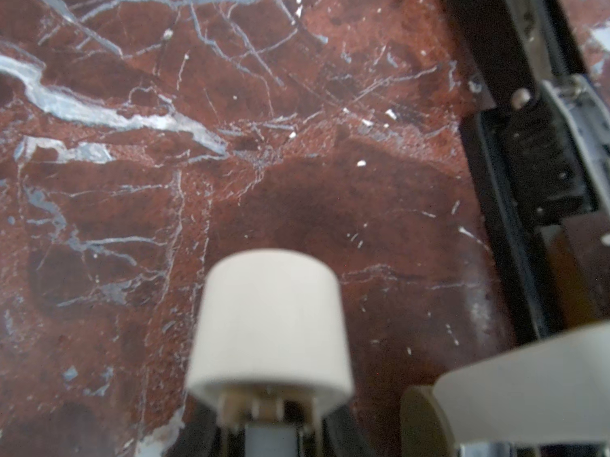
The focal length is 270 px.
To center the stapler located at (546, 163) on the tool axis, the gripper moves 96 mm right and 64 mm up.
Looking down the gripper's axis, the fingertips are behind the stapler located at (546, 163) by 30 mm.
